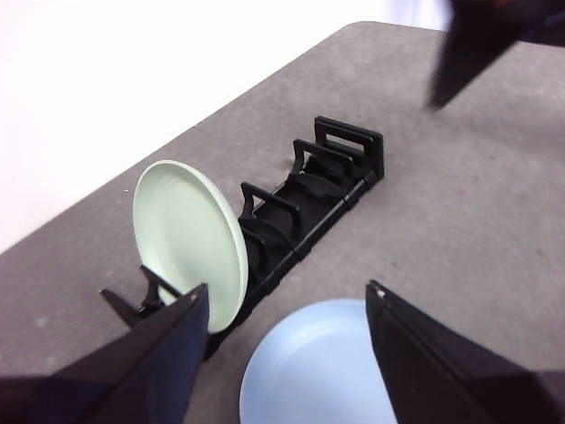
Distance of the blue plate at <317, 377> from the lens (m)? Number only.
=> 0.428
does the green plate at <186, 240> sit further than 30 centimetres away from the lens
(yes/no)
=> yes
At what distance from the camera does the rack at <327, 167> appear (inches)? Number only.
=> 25.0
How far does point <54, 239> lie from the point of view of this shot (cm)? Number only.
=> 68.1
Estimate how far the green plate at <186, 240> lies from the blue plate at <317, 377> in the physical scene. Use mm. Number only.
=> 212
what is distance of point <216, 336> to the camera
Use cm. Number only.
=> 47.4
